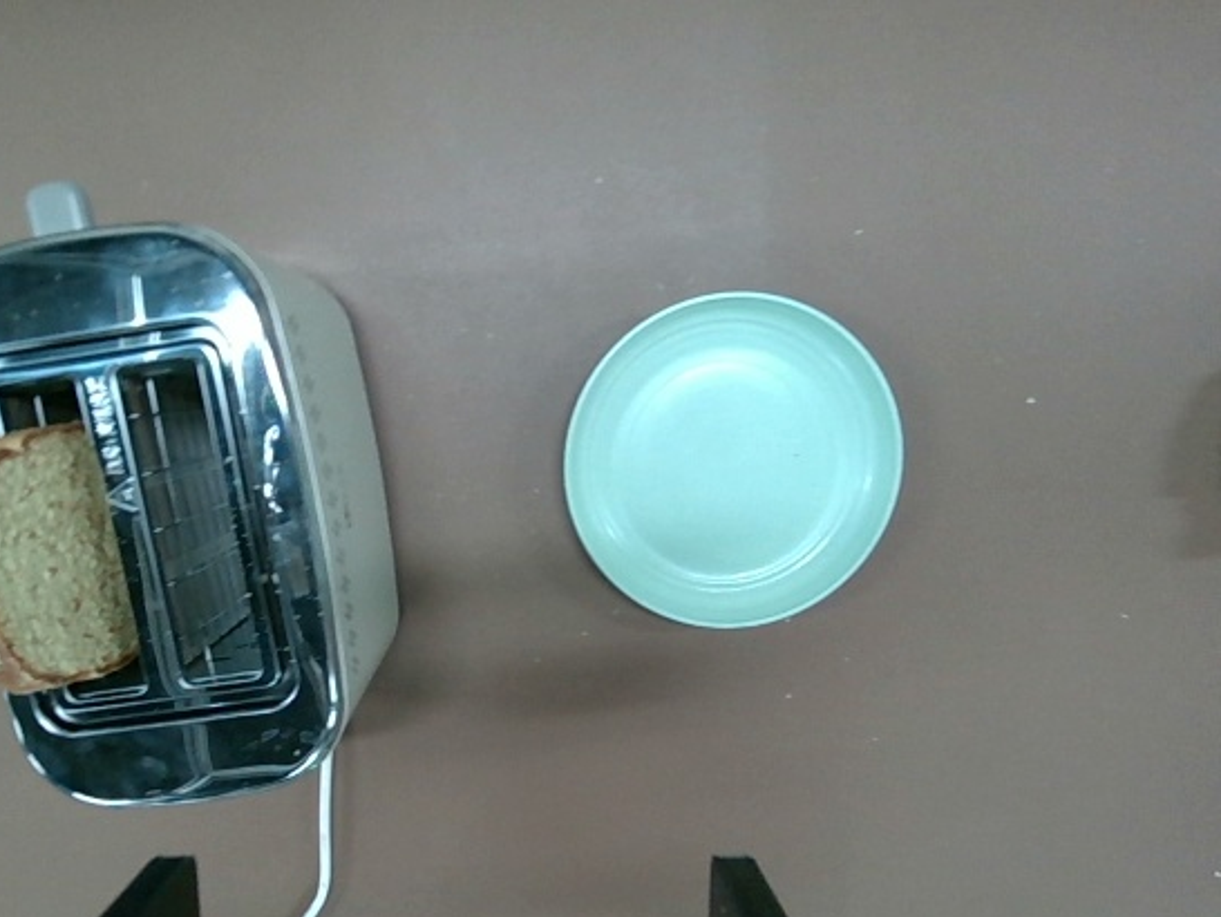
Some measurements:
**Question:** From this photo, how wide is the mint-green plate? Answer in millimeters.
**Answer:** 197mm, roughly.

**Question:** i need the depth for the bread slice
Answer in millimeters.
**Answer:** 340mm or so.

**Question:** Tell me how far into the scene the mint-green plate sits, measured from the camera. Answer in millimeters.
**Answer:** It's 527mm away.

